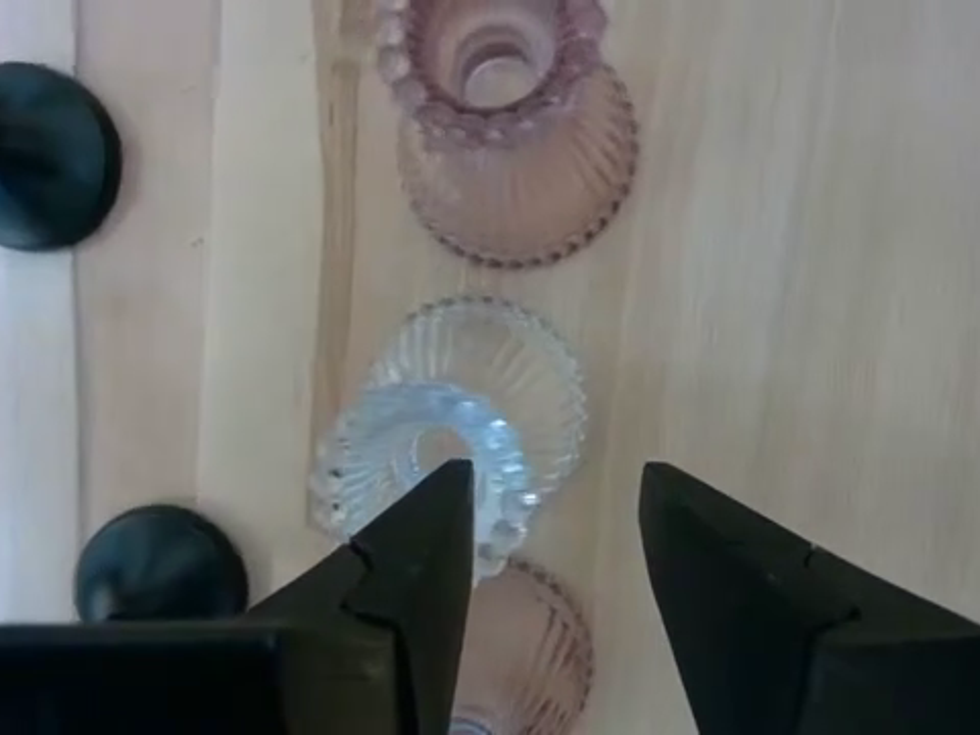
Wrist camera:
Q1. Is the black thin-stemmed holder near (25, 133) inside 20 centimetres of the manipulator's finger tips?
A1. No

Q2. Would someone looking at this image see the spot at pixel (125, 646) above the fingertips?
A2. No

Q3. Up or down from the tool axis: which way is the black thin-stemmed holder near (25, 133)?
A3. Up

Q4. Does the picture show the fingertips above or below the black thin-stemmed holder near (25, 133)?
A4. Below

